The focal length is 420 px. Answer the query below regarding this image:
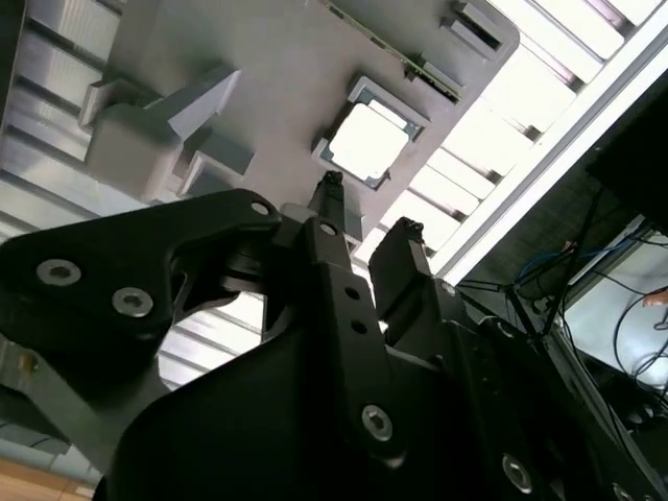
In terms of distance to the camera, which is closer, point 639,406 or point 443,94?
point 443,94

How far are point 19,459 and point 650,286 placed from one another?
1.633 m

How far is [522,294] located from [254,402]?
1.406 meters

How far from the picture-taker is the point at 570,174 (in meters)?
1.201

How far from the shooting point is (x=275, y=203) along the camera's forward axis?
0.321 m

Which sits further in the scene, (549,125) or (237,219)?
(549,125)

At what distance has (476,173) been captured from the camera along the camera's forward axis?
313 mm

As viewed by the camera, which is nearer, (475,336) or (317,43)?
(475,336)

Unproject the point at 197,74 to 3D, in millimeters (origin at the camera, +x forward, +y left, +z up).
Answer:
(272, 89, 115)

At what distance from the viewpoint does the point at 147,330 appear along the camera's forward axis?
0.215 ft

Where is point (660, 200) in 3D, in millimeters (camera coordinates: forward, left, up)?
(967, -775, 113)

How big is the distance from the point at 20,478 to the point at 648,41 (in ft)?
3.536

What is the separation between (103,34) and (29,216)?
6.62 inches

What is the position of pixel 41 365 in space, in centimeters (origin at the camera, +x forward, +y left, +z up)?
(6.2, 4.4, -1.8)

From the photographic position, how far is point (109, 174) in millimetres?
159

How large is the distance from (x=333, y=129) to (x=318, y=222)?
19.2cm

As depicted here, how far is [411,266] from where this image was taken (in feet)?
0.431

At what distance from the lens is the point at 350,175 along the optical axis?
0.965 feet

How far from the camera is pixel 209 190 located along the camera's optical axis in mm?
295

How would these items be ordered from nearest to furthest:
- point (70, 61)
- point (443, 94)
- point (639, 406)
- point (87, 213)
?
point (443, 94), point (70, 61), point (87, 213), point (639, 406)

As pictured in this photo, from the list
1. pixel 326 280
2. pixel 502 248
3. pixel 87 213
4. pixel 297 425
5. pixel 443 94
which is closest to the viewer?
pixel 297 425

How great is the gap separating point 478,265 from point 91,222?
1412 millimetres

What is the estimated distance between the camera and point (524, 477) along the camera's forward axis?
6.7 cm
